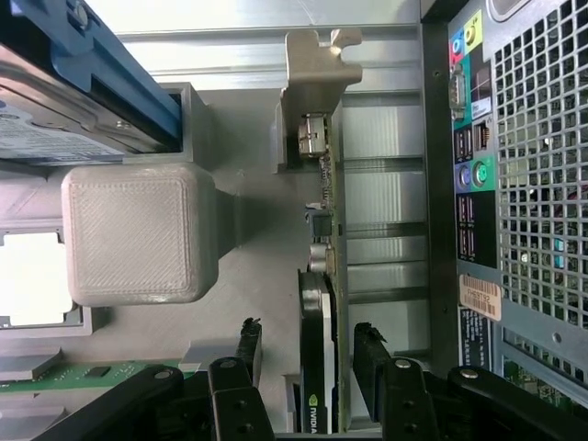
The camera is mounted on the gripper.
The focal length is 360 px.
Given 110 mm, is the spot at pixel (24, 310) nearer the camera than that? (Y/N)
N

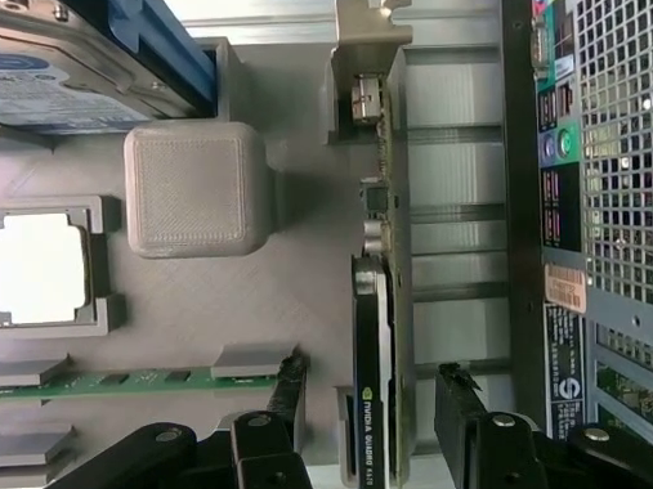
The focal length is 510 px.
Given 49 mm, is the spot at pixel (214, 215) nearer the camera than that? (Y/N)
N

